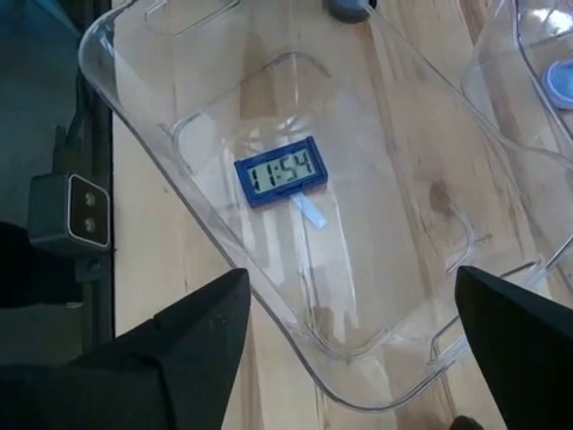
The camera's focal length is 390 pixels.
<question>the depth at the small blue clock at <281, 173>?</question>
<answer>28.8cm</answer>
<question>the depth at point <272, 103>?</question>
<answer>32.1cm</answer>
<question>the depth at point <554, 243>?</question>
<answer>27.7cm</answer>
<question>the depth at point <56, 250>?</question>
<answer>25.7cm</answer>
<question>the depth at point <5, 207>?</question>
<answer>116.1cm</answer>
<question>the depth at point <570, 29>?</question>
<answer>32.7cm</answer>
